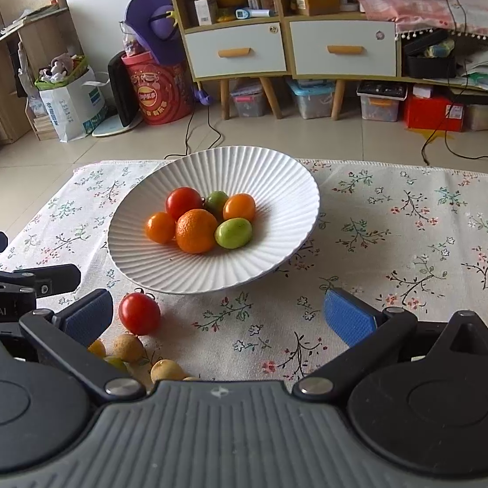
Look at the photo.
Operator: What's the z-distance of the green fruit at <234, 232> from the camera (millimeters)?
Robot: It's about 287 mm away.
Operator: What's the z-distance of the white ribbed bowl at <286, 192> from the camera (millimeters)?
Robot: It's about 316 mm away.
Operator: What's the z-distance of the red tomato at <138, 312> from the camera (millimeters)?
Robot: It's about 247 mm away.
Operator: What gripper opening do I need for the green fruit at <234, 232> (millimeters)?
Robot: roughly 34 mm
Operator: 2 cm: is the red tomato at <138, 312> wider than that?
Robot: Yep
